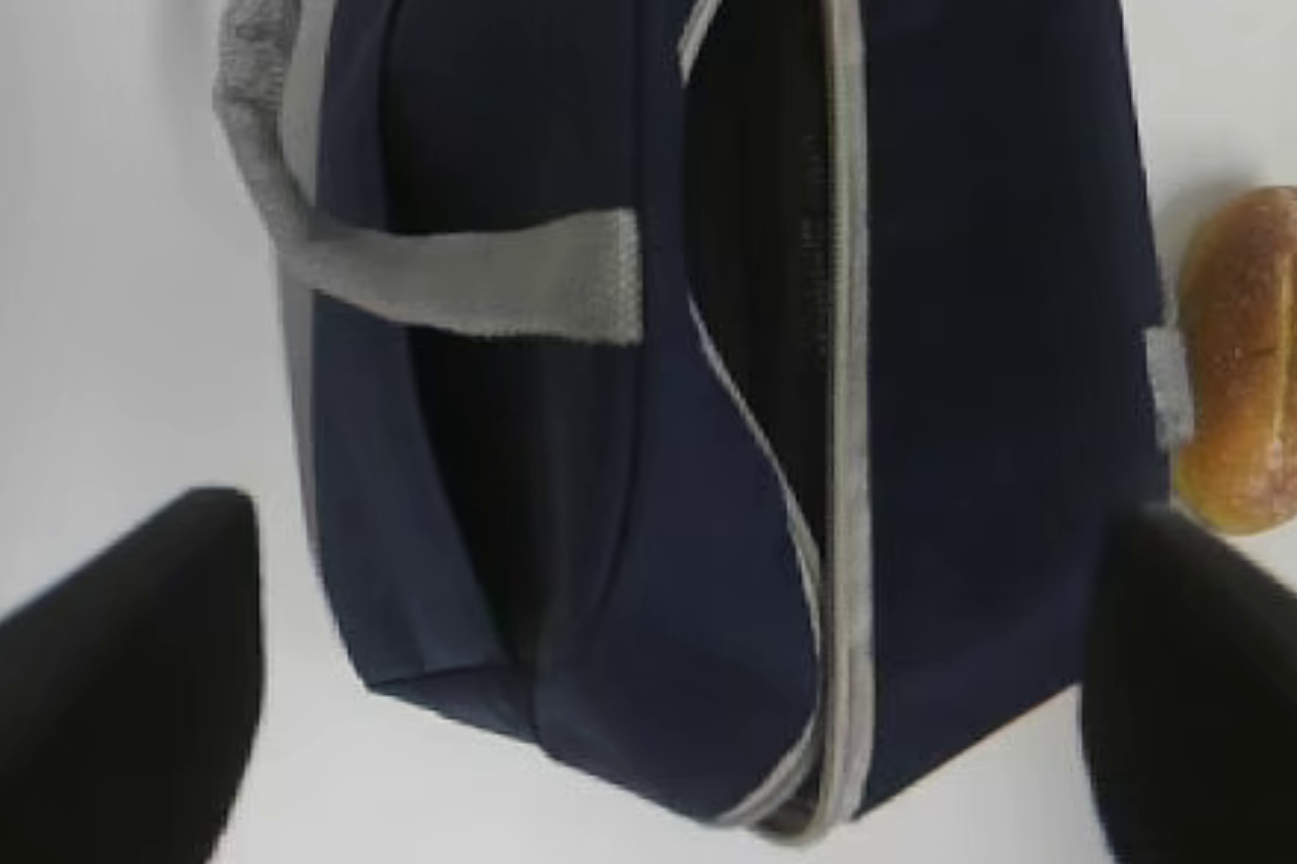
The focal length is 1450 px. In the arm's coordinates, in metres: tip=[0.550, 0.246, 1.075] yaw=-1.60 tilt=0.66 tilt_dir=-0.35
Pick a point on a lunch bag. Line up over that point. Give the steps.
Lunch bag: at (750, 184)
Spot straight below the gripper: (442, 627)
Error right in the picture ≈ 0.046 m
Error up in the picture ≈ 0.081 m
Picture right, in the arm's axes = (cos(yaw), sin(yaw)) = (cos(-1.60), sin(-1.60)) = (-0.029, -1.000)
Picture up, in the arm's axes = (-sin(yaw), cos(yaw)) = (1.000, -0.029)
Move = error right · picture right + error up · picture up = 0.046 · (-0.029, -1.000) + 0.081 · (1.000, -0.029) = (0.080, -0.048) m
Goal = tip + move = (0.550, 0.246) + (0.080, -0.048) = (0.630, 0.198) m
Length of the move = √(0.080² + (-0.048)²) = 0.093 m
Lined up already (within 0.02 m)? 0.093 ≥ 0.02, so no
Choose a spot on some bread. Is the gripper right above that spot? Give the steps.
Bread: at (1286, 355)
Spot straight below the gripper: (442, 627)
Error right in the picture ≈ 0.254 m
Error up in the picture ≈ 0.082 m
Picture right, in the arm's axes = (cos(yaw), sin(yaw)) = (cos(-1.60), sin(-1.60)) = (-0.029, -1.000)
Picture up, in the arm's axes = (-sin(yaw), cos(yaw)) = (1.000, -0.029)
Move = error right · picture right + error up · picture up = 0.254 · (-0.029, -1.000) + 0.082 · (1.000, -0.029) = (0.075, -0.256) m
Goal = tip + move = (0.550, 0.246) + (0.075, -0.256) = (0.625, -0.010) m
Length of the move = √(0.075² + (-0.256)²) = 0.267 m
Lined up (within 0.02 m)? 0.267 ≥ 0.02, so no
